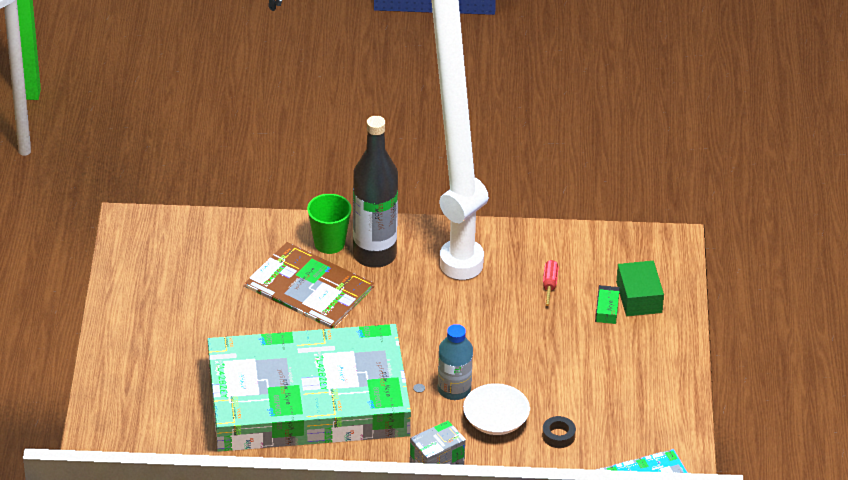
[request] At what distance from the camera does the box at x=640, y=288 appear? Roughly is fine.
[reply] About 17 ft
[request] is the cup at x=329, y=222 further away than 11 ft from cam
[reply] Yes
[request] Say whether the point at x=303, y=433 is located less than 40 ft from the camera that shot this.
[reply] Yes
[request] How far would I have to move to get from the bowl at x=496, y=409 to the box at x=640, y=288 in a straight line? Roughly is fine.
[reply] About 1 ft
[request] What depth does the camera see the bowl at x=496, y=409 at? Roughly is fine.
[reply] About 16 ft
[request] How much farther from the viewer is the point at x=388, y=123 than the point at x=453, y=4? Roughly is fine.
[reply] About 6 ft
